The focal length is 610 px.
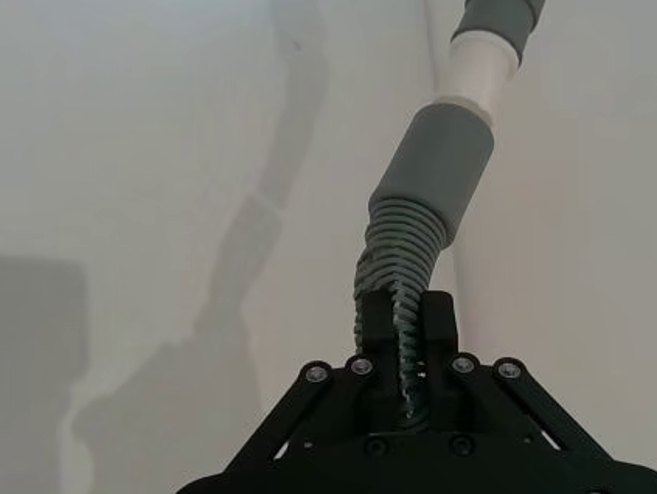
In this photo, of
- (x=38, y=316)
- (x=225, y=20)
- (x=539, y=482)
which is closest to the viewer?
(x=539, y=482)

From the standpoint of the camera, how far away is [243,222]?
329mm

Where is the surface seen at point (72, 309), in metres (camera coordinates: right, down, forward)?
(-0.104, 0.025, 0.257)

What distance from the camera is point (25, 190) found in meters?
0.26

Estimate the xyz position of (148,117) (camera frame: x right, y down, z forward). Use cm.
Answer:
(-8.9, -6.5, 31.1)

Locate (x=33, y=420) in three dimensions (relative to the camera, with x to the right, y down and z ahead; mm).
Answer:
(-108, 64, 235)

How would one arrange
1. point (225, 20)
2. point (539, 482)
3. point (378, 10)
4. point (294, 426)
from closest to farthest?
point (539, 482) < point (294, 426) < point (225, 20) < point (378, 10)

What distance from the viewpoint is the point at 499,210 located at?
1.964 ft

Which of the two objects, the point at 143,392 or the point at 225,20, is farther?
the point at 225,20

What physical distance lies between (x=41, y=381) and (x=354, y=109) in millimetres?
277

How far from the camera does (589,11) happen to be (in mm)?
578

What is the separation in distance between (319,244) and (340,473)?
26.0 centimetres

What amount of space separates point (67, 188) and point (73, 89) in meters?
0.05

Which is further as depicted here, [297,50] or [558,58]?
[558,58]

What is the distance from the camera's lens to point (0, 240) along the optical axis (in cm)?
24.6

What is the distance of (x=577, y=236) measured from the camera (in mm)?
540

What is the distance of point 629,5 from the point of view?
0.56m

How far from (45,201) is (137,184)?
0.141ft

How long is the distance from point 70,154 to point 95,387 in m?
0.10

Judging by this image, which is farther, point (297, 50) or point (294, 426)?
point (297, 50)

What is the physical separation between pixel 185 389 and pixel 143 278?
5.3 cm

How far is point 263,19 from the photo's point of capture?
39.7 centimetres

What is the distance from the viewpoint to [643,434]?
45.4 cm
